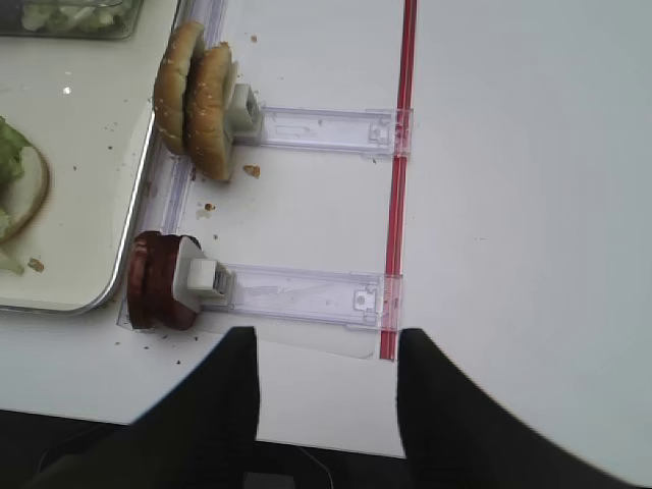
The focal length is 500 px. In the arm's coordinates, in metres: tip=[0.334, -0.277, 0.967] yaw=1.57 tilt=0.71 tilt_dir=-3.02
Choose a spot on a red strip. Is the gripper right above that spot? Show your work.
Red strip: at (397, 204)
Spot straight below the gripper: (356, 385)
Gap right in the picture ≈ 0.031 m
Gap up in the picture ≈ 0.125 m
Picture right, in the arm's axes = (cos(yaw), sin(yaw)) = (cos(1.57), sin(1.57)) = (0.001, 1.000)
Picture up, in the arm's axes = (-sin(yaw), cos(yaw)) = (-1.000, 0.001)
Move = gap right * picture right + gap up * picture up = 0.031 * (0.001, 1.000) + 0.125 * (-1.000, 0.001) = (-0.125, 0.031) m
Target = tip + move = (0.334, -0.277) + (-0.125, 0.031) = (0.209, -0.246) m
Distance to move = sqrt((-0.125)^2 + 0.031^2) = 0.129 m
Lined up (within 0.02 m)? 0.129 >= 0.02, so no
